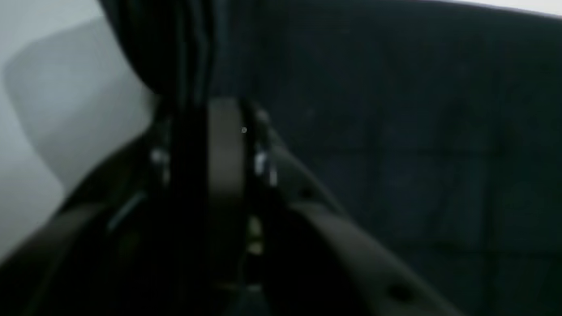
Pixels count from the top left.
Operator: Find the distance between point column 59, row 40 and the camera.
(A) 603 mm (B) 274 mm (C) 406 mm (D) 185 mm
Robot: (D) 185 mm
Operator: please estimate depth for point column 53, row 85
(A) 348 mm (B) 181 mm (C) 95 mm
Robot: (B) 181 mm
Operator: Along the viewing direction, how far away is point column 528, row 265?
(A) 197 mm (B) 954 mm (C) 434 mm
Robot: (A) 197 mm
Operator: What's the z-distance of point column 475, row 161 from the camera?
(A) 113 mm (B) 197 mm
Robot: (B) 197 mm
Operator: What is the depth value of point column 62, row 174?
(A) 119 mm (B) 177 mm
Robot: (B) 177 mm
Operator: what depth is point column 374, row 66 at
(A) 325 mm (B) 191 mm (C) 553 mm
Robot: (B) 191 mm
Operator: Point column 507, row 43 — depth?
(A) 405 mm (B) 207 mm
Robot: (B) 207 mm
